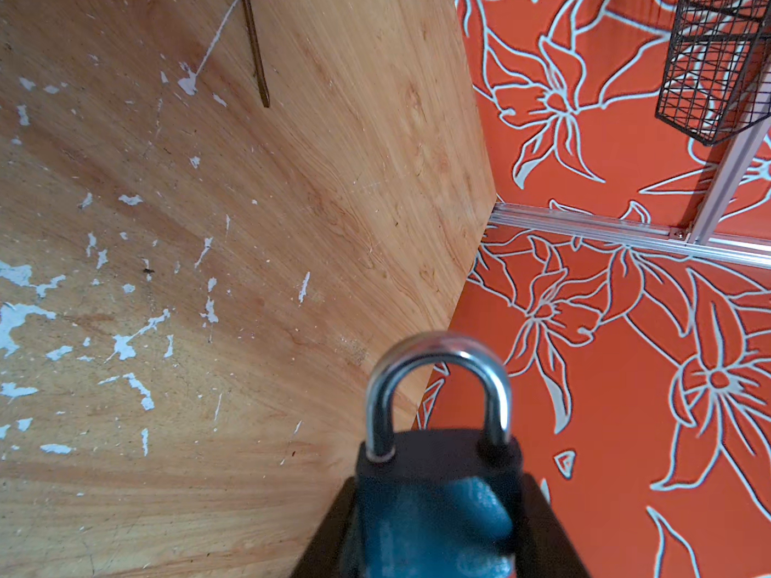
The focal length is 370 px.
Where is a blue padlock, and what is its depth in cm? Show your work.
Pixel: (439, 480)
Edges: (357, 462), (522, 462)
Span in pixels = 522 - 357 = 165 px
Physical span ≈ 3.7 cm
Depth = focal length * physical span / span in pixels = 370 * 3.7 / 165 = 8.3 cm
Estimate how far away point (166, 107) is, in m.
0.224
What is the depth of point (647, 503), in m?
0.566
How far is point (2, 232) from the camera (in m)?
0.175
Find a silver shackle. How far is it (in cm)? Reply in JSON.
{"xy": [428, 347], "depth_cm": 7.4}
